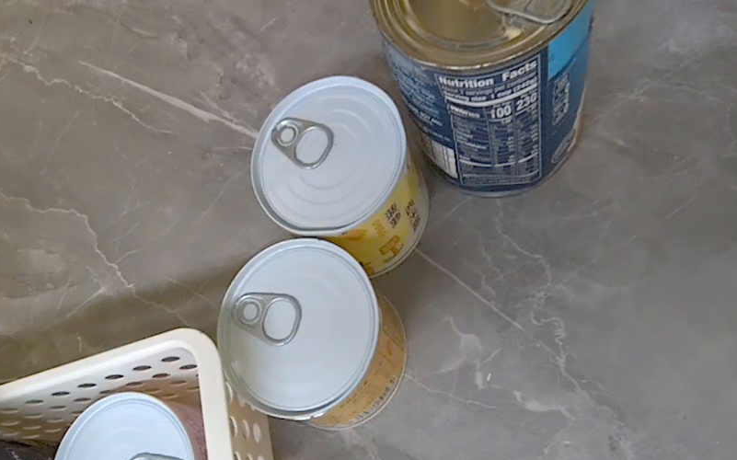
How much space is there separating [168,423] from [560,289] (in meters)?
0.20

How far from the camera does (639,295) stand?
0.30 metres

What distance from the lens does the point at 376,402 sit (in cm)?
29.7

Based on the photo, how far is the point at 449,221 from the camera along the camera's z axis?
0.34m

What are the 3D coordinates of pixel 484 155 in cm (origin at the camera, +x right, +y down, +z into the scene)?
(5.2, -2.9, 29.5)

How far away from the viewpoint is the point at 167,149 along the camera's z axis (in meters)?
0.40

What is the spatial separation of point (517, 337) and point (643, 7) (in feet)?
0.59

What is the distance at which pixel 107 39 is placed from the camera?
1.446 ft

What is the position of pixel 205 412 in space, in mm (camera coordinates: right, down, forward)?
(-66, 69, 240)

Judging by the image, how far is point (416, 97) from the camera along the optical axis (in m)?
0.28

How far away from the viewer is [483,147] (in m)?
0.29

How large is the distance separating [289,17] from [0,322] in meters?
0.26

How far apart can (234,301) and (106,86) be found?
22.3cm

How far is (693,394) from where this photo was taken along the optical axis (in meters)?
0.28

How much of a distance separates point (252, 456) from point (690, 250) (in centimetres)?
22.5

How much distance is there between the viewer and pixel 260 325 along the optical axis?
10.79 inches

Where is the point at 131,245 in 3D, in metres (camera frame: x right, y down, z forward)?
(-0.149, 0.010, 0.377)

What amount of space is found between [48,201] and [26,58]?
0.386 ft
